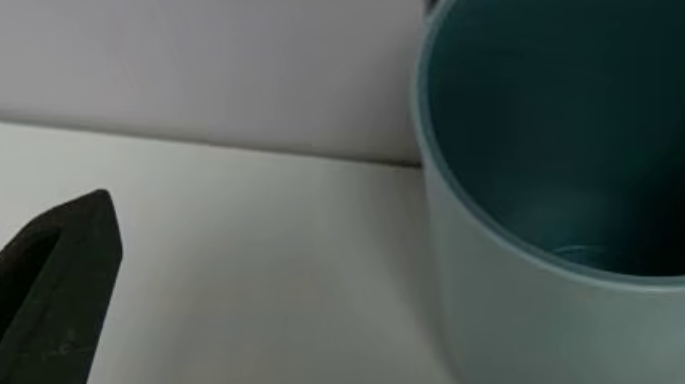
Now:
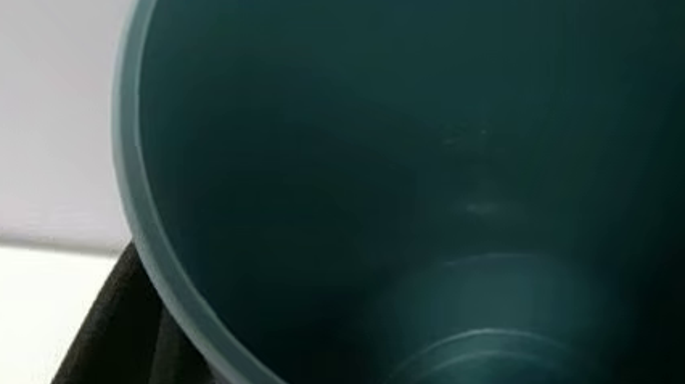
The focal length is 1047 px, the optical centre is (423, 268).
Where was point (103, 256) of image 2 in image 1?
[146, 143]
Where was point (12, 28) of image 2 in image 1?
out of view
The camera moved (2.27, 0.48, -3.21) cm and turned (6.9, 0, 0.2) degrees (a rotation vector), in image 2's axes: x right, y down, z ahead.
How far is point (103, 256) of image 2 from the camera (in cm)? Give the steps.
Same point in image 1: (146, 143)
Lens distortion: small
Corrected for the turn = (146, 143) rotated by (-6.9, 0, -0.2) degrees = (148, 271)
Disparity in x = 148 - 103 = 45 px
Pixels from centre = 148 - 423 = -275 px
Depth = (focal length × move right - pixels from centre × move ahead) / disparity = (1047 × 2.27 - (-275) × (-3.21)) / 45 = (2376.69 - 882.75) / 45 = 1493.94 / 45 = 33.2 cm
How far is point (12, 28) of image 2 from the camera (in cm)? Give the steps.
Same point in image 1: out of view, so can't triangulate
Depth by eye ≈ 26.0 cm
